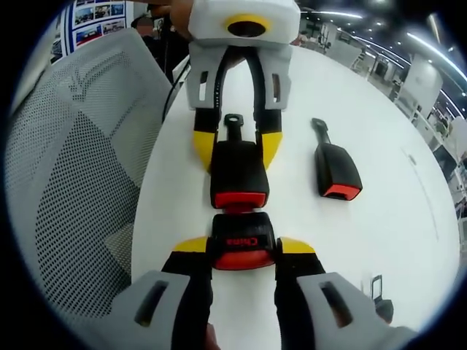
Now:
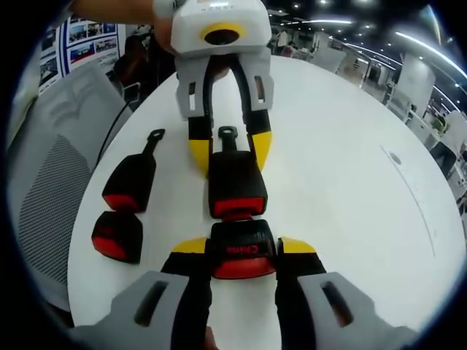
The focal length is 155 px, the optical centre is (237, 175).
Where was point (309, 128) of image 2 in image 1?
[355, 128]
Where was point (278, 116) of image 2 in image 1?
[332, 114]
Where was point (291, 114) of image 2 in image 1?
[340, 113]
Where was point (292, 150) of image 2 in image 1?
[351, 147]
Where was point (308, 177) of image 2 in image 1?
[365, 170]
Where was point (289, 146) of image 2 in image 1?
[348, 143]
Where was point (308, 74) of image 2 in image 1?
[332, 70]
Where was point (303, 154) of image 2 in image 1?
[358, 151]
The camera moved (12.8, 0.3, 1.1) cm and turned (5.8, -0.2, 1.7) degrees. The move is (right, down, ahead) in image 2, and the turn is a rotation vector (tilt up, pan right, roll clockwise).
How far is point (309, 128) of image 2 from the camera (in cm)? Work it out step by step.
In image 1: (355, 128)
Lens distortion: too large to triangulate
Estimated depth ≈ 25.8 cm
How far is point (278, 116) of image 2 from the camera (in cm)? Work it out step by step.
In image 1: (332, 114)
Lens distortion: too large to triangulate
Estimated depth ≈ 27.6 cm
